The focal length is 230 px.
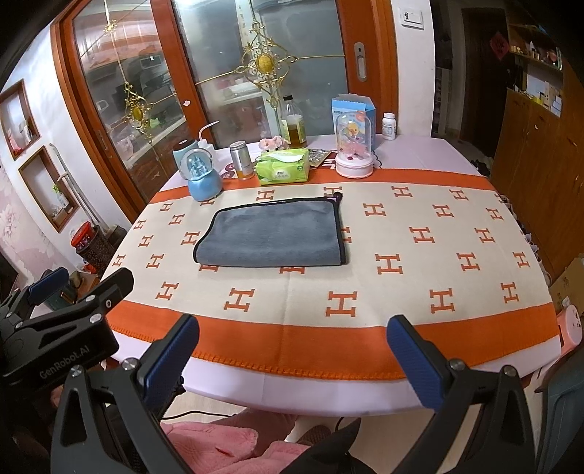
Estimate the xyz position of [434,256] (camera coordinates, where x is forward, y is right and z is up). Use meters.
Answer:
(0.367, 0.272, -0.012)

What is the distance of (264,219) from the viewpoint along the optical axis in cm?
49.5

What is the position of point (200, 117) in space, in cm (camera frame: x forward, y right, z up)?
(78.7, -40.4, 57.8)

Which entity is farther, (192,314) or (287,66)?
(287,66)

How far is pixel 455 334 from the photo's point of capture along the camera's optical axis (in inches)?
10.44

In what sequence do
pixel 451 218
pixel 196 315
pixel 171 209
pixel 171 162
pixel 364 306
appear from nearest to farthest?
pixel 364 306 → pixel 196 315 → pixel 451 218 → pixel 171 209 → pixel 171 162

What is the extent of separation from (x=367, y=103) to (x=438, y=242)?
0.449 meters

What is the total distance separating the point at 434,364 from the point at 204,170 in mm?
647

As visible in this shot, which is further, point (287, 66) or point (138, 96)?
point (138, 96)

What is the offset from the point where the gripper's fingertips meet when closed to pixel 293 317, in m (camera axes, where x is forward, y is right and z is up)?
(0.214, 0.000, -0.070)

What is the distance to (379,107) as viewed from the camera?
0.692 meters

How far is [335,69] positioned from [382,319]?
85.1cm

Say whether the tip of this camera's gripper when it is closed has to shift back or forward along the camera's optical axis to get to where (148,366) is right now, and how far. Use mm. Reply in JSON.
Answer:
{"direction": "back", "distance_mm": 62}

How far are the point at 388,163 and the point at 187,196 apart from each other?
2.117 feet

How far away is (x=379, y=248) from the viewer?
0.403m

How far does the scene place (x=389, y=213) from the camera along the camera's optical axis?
18.05 inches

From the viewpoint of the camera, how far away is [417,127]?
716mm

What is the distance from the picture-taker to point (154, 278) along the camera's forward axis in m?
0.445

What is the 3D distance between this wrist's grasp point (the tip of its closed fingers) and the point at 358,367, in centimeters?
21.3

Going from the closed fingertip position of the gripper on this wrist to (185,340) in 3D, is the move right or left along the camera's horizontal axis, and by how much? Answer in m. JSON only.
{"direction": "left", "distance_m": 0.055}

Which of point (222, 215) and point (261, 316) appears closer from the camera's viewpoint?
point (261, 316)

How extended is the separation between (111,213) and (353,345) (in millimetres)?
1778

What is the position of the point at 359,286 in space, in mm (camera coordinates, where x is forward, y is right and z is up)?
(359, 111, -61)

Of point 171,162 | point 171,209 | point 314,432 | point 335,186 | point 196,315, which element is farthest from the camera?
point 171,162

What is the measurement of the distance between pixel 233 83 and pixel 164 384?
982 millimetres

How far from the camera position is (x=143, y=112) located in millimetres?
778

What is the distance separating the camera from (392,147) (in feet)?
2.195
